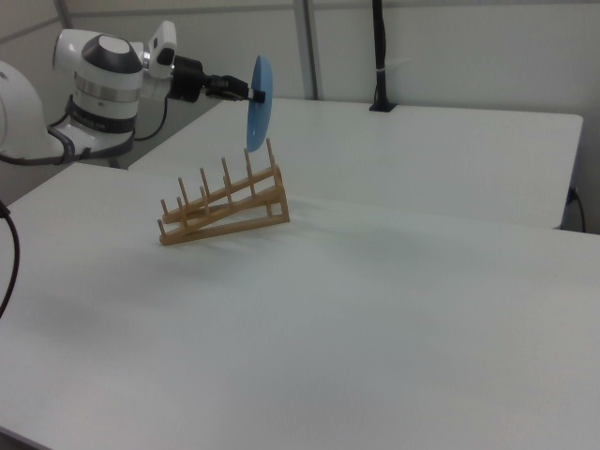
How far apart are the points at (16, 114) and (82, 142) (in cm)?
19.2
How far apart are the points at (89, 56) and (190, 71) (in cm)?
18.7
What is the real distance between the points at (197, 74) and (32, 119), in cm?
35.7
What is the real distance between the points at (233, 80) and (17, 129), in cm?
41.5
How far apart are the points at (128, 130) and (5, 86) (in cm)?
27.3
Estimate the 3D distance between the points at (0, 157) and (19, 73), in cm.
12.6
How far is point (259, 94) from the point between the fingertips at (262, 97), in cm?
1.8
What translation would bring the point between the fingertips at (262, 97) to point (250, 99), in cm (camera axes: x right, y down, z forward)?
-2.0, 0.9, -1.6
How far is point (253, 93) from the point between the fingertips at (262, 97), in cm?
2.8
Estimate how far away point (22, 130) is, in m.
0.681
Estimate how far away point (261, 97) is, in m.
1.063
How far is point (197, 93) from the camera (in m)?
0.998
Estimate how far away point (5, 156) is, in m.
0.732
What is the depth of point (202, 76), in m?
0.991
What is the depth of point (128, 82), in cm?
86.1
